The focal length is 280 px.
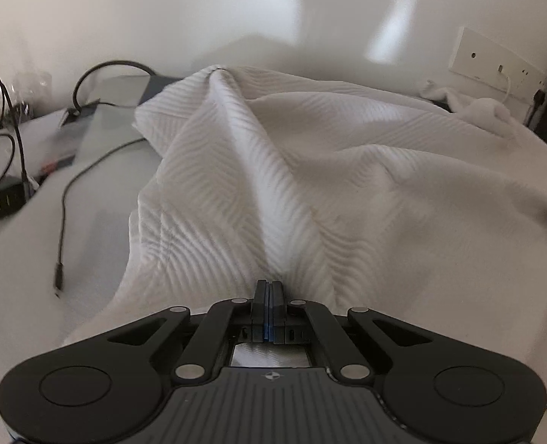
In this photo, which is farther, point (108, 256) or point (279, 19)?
point (279, 19)

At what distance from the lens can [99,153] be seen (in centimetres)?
26.3

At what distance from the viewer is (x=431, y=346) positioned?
0.07 meters

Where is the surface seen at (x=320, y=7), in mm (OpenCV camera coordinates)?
(63, -285, 297)

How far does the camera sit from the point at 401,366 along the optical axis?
0.06 meters

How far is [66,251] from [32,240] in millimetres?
48

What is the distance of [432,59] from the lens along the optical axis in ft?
1.15

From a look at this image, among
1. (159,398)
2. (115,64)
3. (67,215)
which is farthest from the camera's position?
(115,64)

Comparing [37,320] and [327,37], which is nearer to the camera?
[37,320]

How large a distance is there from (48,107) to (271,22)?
37.4 centimetres

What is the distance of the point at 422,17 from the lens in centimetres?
29.7

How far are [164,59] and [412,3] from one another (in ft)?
1.19

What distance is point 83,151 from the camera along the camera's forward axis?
0.27 meters

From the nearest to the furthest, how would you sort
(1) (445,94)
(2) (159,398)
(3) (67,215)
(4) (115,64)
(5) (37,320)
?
(2) (159,398) < (5) (37,320) < (3) (67,215) < (4) (115,64) < (1) (445,94)

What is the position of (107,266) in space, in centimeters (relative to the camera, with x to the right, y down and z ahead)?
(-12.1, 3.2, 18.2)

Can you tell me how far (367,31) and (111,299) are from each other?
1.418 feet

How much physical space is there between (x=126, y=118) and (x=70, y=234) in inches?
6.95

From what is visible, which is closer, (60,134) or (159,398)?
(159,398)

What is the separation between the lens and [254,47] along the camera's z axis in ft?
1.11

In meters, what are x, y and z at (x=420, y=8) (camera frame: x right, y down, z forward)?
(0.214, -0.311, 0.285)

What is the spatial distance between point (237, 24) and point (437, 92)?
0.34m

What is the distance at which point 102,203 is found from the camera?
220mm

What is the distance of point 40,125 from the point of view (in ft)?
1.00
